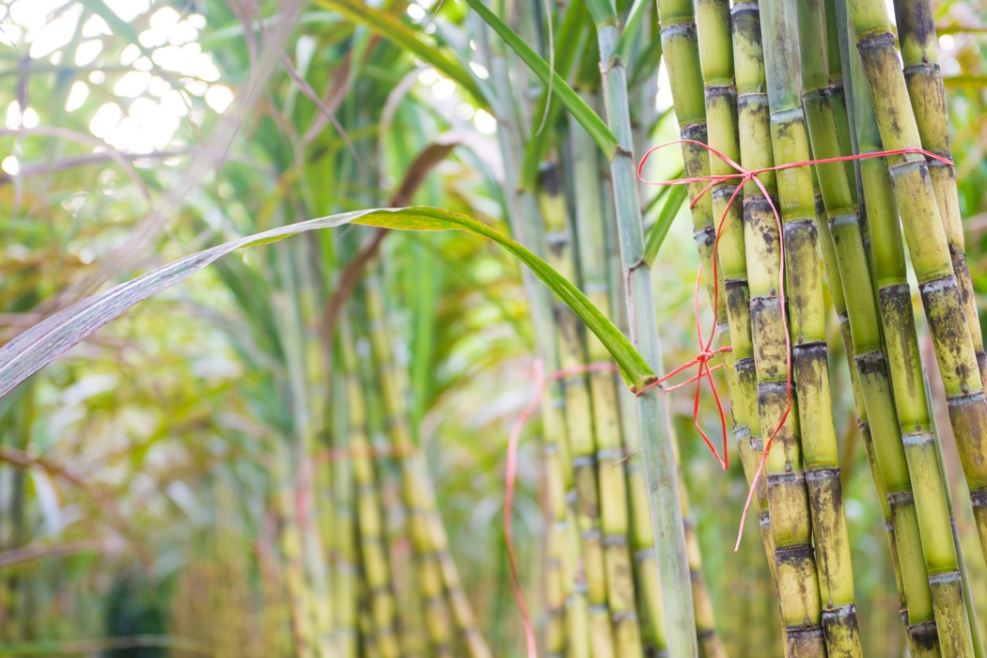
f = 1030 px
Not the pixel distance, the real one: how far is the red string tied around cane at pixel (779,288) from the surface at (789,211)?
around 59 mm

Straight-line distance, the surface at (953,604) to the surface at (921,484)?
around 89 mm

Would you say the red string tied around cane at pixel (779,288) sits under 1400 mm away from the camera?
yep

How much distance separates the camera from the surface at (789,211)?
around 770 mm

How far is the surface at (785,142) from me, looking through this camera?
around 760 mm

